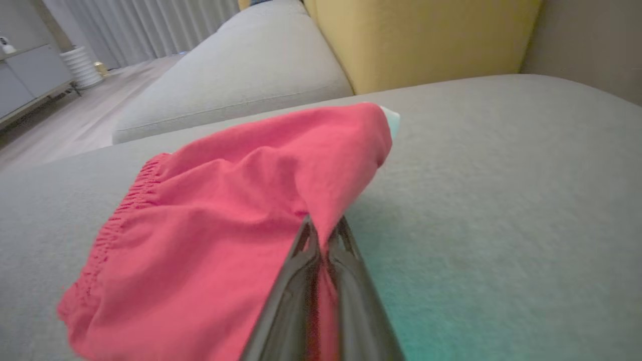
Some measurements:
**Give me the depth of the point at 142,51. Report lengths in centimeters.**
It's 303 centimeters away.

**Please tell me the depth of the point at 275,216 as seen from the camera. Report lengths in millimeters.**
About 108 millimeters.

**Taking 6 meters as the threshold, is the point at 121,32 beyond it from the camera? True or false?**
false

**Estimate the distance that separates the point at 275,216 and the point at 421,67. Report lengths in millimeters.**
The distance is about 451 millimeters.

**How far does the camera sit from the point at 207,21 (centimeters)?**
About 293 centimeters.

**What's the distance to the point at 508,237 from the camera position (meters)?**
0.15 meters from the camera.

